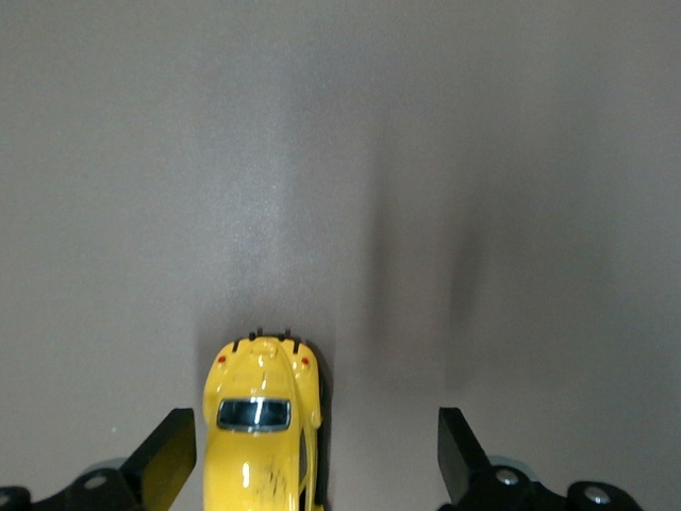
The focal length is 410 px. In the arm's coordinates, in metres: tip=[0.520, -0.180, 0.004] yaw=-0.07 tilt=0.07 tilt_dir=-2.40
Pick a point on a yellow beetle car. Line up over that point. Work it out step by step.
Yellow beetle car: at (263, 425)
Where the gripper would land: (317, 416)
Gap right in the picture ≈ -0.017 m
Gap up in the picture ≈ 0.008 m, after correcting for the viewing angle (in raw pixels, the point is below the landing spot)
Picture right, in the arm's axes = (cos(yaw), sin(yaw)) = (cos(-0.07), sin(-0.07)) = (0.998, -0.070)
Picture up, in the arm's axes = (-sin(yaw), cos(yaw)) = (0.070, 0.998)
Move = gap right × picture right + gap up × picture up = -0.017 × (0.998, -0.070) + 0.008 × (0.070, 0.998) = (-0.016, 0.009) m
Target = tip + move = (0.520, -0.180) + (-0.016, 0.009) = (0.504, -0.171) m
Length of the move = √((-0.016)² + 0.009²) = 0.018 m
Lined up before the move (within 0.02 m)? 0.018 < 0.02, so yes
